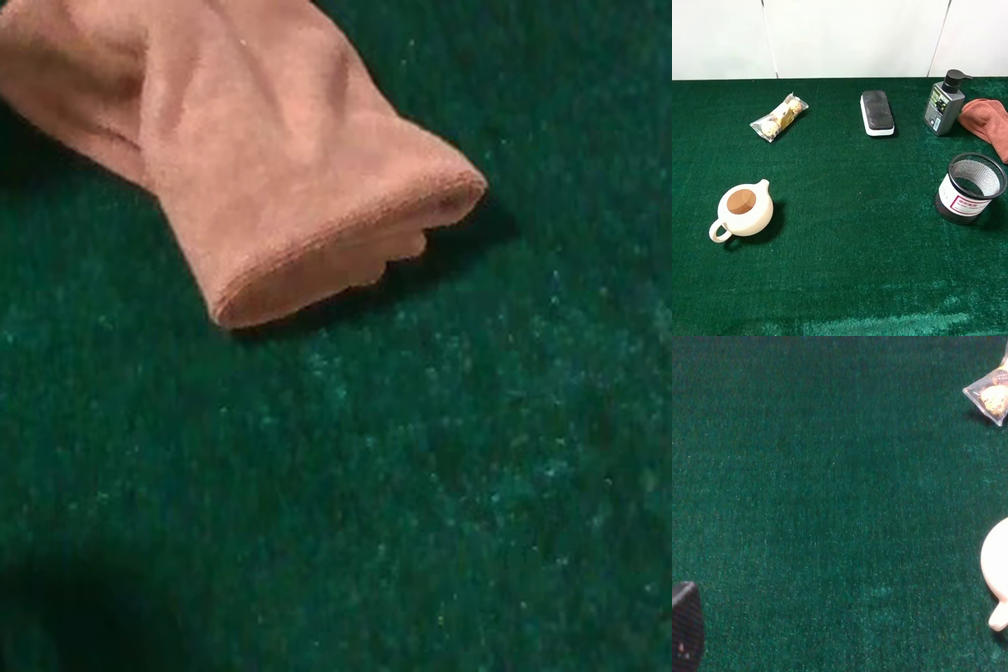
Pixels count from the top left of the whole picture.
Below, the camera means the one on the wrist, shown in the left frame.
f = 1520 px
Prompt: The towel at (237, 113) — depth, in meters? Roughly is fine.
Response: Roughly 0.48 m.

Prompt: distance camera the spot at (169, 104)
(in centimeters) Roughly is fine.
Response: It's roughly 48 cm from the lens.

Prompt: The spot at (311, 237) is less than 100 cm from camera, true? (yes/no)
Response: Yes

